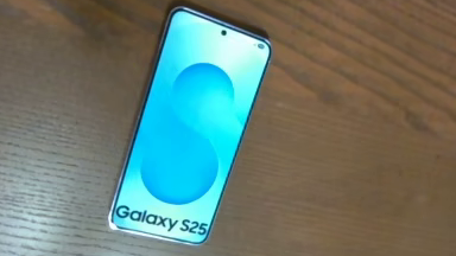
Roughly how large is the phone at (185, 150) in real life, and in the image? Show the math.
Physical size ≈ 14.7 cm
Opposite edges: (160, 237), (223, 21)
Size in pixels = √((223 − 160)² + (237 − 21)²) = 225 px
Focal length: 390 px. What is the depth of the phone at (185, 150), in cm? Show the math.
Distance = focal length × physical size / size in pixels = 390 × 14.7 / 225 = 25.5 cm
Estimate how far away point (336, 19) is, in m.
0.264
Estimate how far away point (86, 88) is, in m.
0.233
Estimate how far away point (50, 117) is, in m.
0.232
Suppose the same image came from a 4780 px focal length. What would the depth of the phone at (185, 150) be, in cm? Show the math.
Distance = focal length × physical size / size in pixels = 4780 × 14.7 / 225 = 312.3 cm
